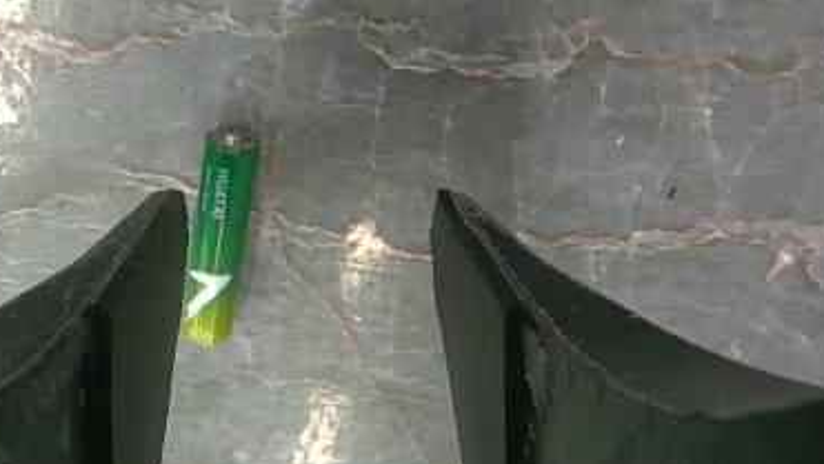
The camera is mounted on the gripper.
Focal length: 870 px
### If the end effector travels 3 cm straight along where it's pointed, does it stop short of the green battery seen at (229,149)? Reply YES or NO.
NO

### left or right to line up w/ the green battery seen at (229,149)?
left

